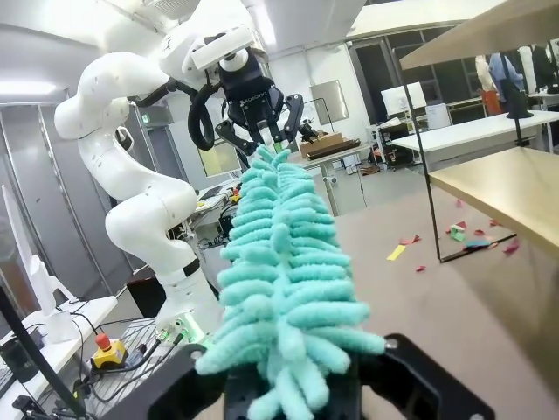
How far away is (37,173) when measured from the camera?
2.732m

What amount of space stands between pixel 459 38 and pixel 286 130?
0.809ft

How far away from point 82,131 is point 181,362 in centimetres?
76.8

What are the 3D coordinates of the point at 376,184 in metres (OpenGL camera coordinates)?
(1.379, 0.490, -4.344)

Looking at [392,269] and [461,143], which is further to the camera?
[461,143]

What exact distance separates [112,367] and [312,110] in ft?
18.913

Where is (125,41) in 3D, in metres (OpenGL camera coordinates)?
(-1.591, 1.810, -2.591)

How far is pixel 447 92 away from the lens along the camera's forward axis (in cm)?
561.6

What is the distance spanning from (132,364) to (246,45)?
777 millimetres

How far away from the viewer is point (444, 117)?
439.8 centimetres

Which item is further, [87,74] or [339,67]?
[339,67]

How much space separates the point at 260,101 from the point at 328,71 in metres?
5.991

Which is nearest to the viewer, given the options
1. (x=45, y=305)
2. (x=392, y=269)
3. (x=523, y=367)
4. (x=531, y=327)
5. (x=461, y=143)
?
(x=523, y=367)

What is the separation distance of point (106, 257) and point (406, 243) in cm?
406.1

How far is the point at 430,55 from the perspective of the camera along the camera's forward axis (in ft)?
1.096

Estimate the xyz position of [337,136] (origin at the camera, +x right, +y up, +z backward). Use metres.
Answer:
(0.448, 0.647, -2.389)

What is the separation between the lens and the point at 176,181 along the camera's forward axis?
29.65 inches

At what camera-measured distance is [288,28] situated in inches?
160.67

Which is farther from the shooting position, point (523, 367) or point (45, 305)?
point (45, 305)

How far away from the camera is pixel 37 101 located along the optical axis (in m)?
2.683

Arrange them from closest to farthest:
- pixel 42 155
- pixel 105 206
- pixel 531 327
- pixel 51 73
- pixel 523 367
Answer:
pixel 523 367 → pixel 531 327 → pixel 51 73 → pixel 42 155 → pixel 105 206

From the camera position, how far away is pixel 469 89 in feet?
18.025

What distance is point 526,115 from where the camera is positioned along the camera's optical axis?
150.2 centimetres
